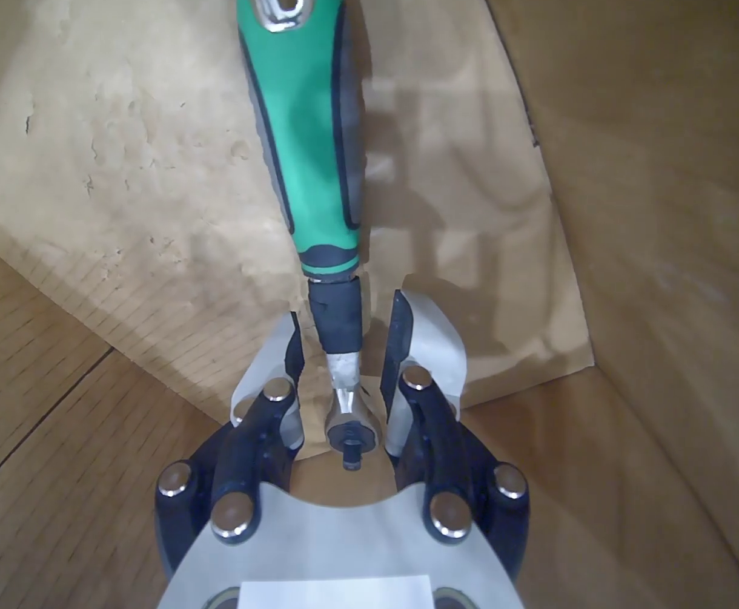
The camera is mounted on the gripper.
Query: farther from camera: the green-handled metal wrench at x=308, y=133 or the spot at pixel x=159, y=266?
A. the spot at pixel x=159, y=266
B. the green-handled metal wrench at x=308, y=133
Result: A
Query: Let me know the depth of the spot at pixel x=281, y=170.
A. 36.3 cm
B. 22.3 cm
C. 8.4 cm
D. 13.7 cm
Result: C
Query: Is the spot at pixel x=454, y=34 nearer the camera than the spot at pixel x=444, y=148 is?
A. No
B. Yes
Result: B
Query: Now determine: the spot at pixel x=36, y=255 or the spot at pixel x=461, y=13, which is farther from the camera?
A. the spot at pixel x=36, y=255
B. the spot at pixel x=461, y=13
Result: A
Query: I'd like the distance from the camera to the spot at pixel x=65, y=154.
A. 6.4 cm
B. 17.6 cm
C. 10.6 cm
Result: C
